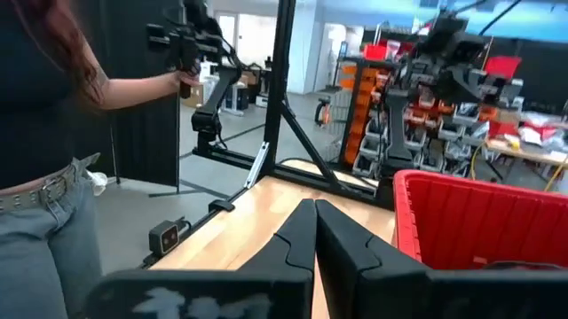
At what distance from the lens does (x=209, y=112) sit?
2.854 ft

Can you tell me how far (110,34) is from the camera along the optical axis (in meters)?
1.996

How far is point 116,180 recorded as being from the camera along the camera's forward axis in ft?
7.914

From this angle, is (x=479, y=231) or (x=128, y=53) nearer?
(x=479, y=231)

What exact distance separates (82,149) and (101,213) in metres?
0.527

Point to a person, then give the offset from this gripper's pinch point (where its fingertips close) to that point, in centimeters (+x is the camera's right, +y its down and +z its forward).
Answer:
(44,133), offset (-47.4, -7.2, 43.4)

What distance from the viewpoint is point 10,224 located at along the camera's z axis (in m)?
0.528

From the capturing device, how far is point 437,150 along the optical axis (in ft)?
7.282

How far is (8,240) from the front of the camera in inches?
20.79

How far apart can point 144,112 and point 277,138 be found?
5.650 ft

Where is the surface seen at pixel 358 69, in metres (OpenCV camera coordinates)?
(0.651, -0.812, 2.520)

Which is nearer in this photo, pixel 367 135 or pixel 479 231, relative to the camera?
pixel 479 231

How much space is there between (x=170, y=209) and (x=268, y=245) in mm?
2305

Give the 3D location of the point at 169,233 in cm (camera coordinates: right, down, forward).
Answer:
(-21.4, 13.3, 52.2)

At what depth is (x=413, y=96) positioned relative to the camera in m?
0.567

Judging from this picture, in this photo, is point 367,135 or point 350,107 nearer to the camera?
point 367,135

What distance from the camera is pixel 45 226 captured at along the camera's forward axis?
0.578m

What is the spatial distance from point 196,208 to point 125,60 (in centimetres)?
121.1
